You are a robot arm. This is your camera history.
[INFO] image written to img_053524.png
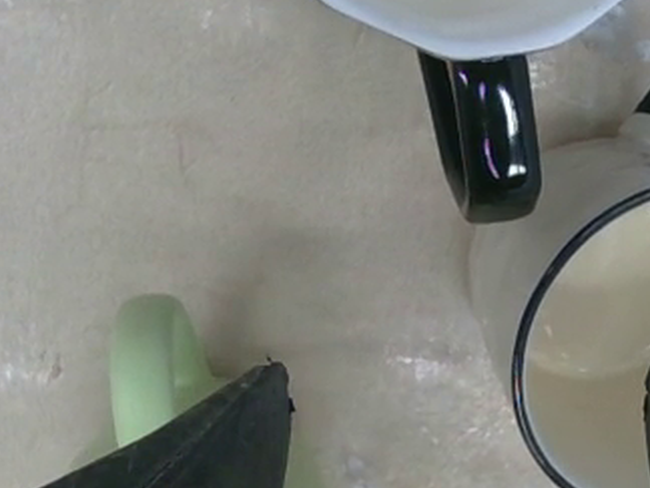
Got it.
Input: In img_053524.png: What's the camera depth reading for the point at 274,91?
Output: 10.5 in
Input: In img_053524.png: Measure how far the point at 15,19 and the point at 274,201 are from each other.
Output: 3.4 in
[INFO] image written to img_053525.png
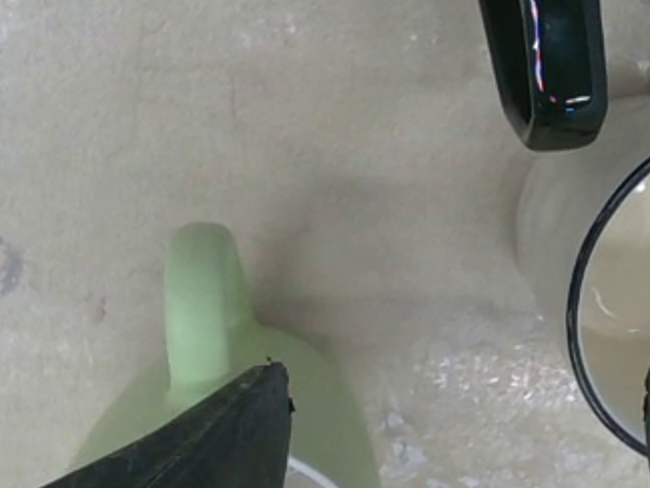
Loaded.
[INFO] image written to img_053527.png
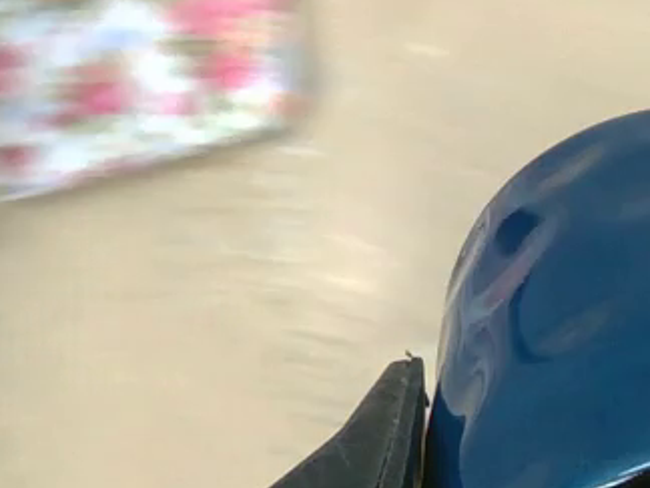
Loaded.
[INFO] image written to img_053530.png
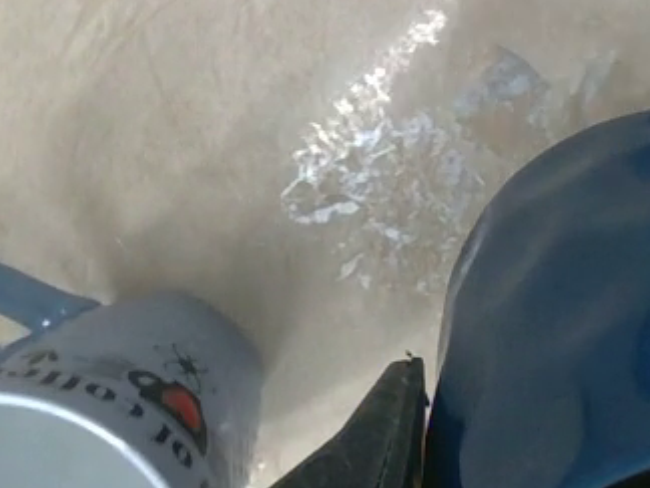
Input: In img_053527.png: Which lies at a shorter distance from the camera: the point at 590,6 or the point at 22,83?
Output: the point at 590,6
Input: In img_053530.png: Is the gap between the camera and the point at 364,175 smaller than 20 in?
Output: yep
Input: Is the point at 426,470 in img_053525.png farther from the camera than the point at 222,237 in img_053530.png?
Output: yep
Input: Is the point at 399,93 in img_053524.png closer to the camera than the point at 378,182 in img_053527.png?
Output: yep
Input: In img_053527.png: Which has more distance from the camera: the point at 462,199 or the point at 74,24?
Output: the point at 74,24
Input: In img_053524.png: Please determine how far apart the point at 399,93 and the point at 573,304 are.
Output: 3.5 in
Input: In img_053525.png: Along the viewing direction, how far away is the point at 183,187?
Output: 10.9 in
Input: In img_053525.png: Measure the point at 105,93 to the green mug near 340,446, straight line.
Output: 5.0 in
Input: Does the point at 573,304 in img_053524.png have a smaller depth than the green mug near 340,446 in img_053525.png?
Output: nope
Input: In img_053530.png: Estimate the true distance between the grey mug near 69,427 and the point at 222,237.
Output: 3.4 in
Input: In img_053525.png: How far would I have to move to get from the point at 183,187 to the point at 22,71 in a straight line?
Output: 2.1 in
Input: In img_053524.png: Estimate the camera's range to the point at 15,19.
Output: 10.3 in
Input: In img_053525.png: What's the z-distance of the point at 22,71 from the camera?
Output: 10.6 in
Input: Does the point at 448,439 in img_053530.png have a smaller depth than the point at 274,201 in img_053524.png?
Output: yep
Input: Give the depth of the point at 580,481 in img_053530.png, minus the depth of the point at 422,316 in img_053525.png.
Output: -8.2 in
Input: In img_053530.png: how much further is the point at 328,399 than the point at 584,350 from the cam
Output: 6.2 in
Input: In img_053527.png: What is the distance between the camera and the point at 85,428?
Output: 19.9 in
